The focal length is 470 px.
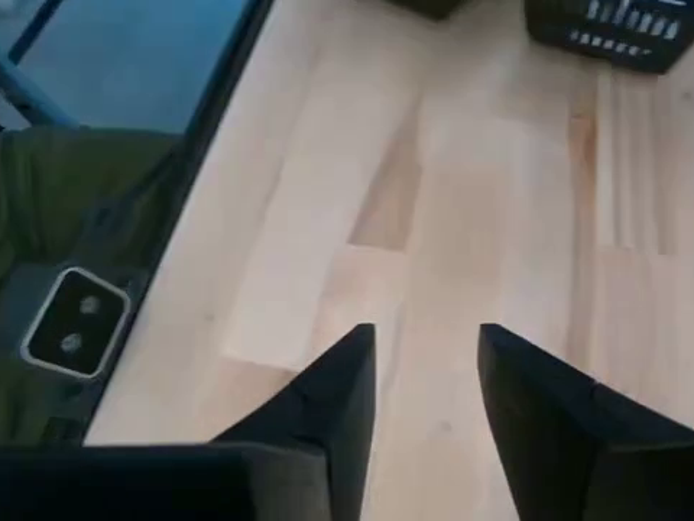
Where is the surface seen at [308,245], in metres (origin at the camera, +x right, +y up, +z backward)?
(-0.020, 0.008, -0.257)

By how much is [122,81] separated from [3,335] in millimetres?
1613

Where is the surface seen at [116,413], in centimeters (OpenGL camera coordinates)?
(-11.1, -7.4, -23.8)

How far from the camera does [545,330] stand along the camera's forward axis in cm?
21.3

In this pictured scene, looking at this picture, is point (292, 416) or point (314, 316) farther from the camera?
point (314, 316)

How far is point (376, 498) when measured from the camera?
0.20m

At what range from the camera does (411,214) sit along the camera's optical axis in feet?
0.83

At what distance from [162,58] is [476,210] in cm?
163.7

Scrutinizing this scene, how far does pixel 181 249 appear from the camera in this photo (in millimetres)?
271

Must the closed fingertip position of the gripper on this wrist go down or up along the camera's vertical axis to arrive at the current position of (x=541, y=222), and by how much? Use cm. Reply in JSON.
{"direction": "up", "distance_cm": 3.9}

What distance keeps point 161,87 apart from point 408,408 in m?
1.58

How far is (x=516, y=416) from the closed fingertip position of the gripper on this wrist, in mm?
31

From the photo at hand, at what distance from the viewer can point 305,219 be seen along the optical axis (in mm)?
265

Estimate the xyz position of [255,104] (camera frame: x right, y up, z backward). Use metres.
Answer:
(-0.058, 0.100, -0.309)

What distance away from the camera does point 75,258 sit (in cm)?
23.0

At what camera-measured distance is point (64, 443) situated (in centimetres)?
23.4

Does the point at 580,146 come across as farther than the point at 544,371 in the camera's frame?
Yes

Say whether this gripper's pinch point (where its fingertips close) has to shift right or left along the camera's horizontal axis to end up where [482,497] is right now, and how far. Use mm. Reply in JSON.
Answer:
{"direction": "right", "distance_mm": 36}

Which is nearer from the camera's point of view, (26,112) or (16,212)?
(16,212)

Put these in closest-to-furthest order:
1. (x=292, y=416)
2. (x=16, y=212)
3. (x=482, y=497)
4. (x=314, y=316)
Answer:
(x=292, y=416) < (x=482, y=497) < (x=314, y=316) < (x=16, y=212)

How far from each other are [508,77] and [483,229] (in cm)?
10.8

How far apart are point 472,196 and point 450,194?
0.01 metres

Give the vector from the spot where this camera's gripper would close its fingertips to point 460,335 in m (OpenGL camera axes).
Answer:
(0.034, -0.017, -0.113)

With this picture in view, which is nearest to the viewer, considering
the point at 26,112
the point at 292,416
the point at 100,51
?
the point at 292,416

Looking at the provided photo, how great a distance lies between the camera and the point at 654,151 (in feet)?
0.79

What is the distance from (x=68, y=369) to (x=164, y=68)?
1.58 m

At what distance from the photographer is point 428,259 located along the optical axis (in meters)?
0.24
